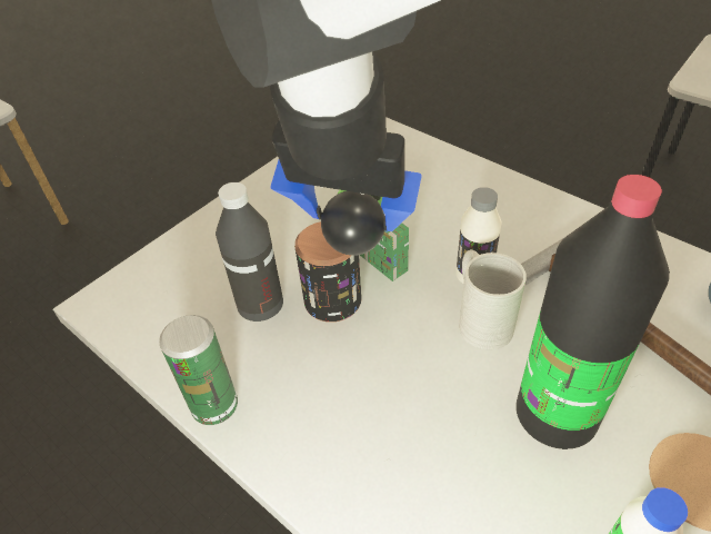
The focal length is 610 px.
Estimate, in the real 3D scene, the distance from the ball at pixel (352, 223) to the point at (553, 246).
a. 0.363m b. 0.195m c. 1.252m d. 0.674m
Answer: a.
From where this photo was taken, how far away is the point at (572, 435)?
a. 0.903m b. 0.615m
Answer: b.
Between the ball at pixel (352, 223) and the point at (104, 268), which is nearer the lens?
a. the ball at pixel (352, 223) b. the point at (104, 268)
Answer: a.
From the camera, how far is the bottle at pixel (479, 226)?
a. 0.492m b. 0.725m
Answer: b.
